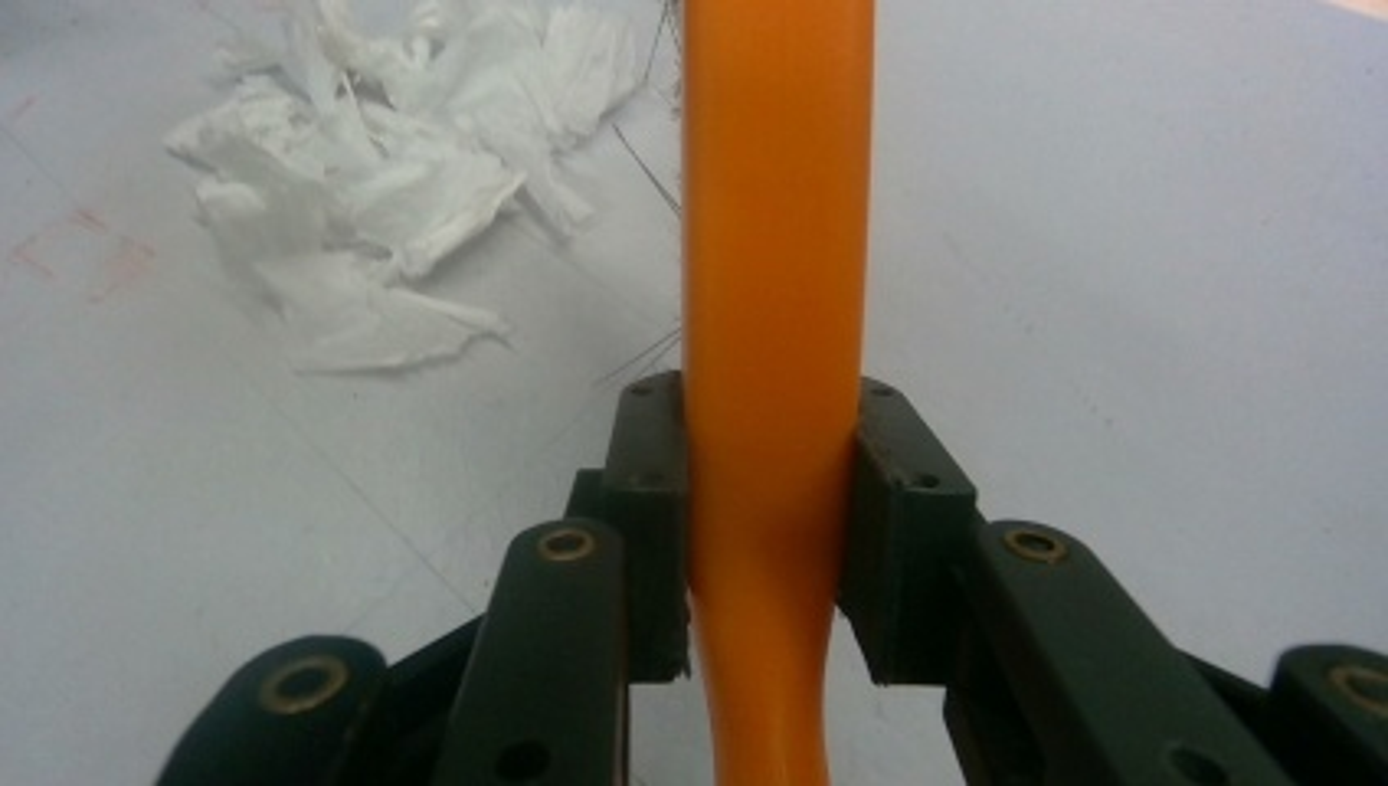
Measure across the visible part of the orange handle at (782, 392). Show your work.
Actual size ≈ 2.1 cm
Opposite edges: (689, 392), (856, 392)
Size in pixels = 856 - 689 = 167 px
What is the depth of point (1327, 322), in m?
0.209
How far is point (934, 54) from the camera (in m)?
0.278
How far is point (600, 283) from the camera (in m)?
0.221
